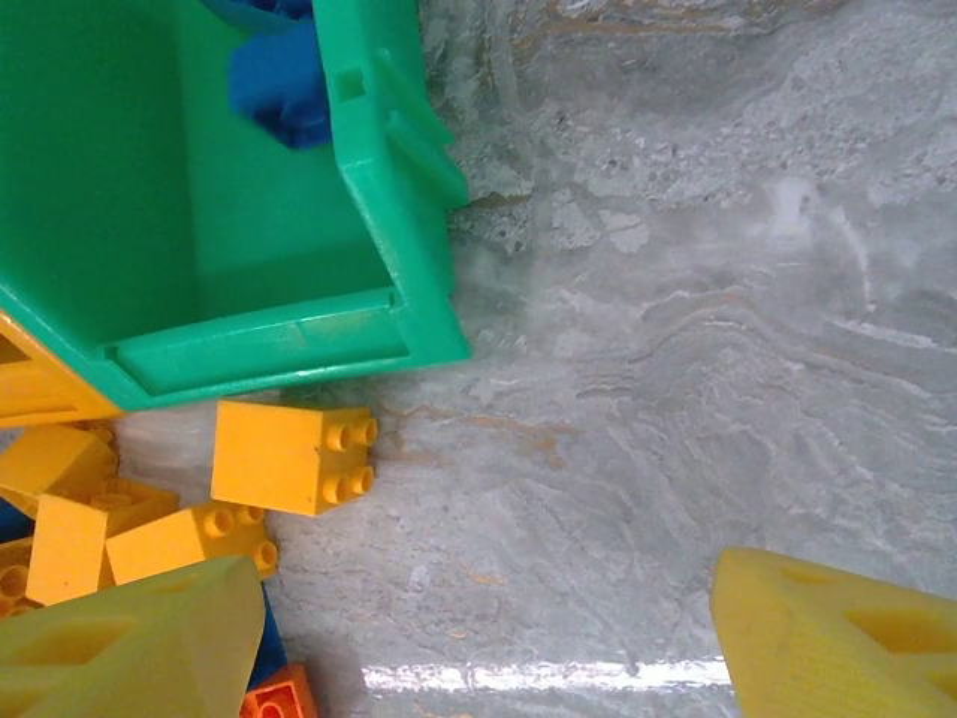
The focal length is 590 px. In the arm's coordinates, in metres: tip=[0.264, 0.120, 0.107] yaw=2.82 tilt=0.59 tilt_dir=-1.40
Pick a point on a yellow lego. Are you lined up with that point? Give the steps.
Yellow lego: pixel (292, 456)
Where the gripper would land: (577, 492)
Offset right in the picture ~ -0.080 m
Offset up in the picture ~ 0.013 m
Picture right, in the arm's axes = (cos(yaw), sin(yaw)) = (cos(2.82), sin(2.82)) = (-0.949, 0.316)
Picture up, in the arm's axes = (-sin(yaw), cos(yaw)) = (-0.316, -0.949)
Move = offset right * picture right + offset up * picture up = -0.080 * (-0.949, 0.316) + 0.013 * (-0.316, -0.949) = (0.072, -0.038) m
Target = tip + move = (0.264, 0.120) + (0.072, -0.038) = (0.336, 0.082) m
Distance to move = sqrt(0.072**2 + (-0.038)**2) = 0.081 m
Lined up (within 0.02 m)? 0.081 >= 0.02, so no
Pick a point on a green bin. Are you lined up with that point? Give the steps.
Green bin: pixel (262, 358)
Where the gripper would land: (577, 492)
Offset right in the picture ~ -0.085 m
Offset up in the picture ~ 0.043 m
Picture right, in the arm's axes = (cos(yaw), sin(yaw)) = (cos(2.82), sin(2.82)) = (-0.949, 0.316)
Picture up, in the arm's axes = (-sin(yaw), cos(yaw)) = (-0.316, -0.949)
Move = offset right * picture right + offset up * picture up = -0.085 * (-0.949, 0.316) + 0.043 * (-0.316, -0.949) = (0.067, -0.068) m
Target = tip + move = (0.264, 0.120) + (0.067, -0.068) = (0.331, 0.052) m
Distance to move = sqrt(0.067**2 + (-0.068)**2) = 0.095 m
Lined up (within 0.02 m)? 0.095 >= 0.02, so no
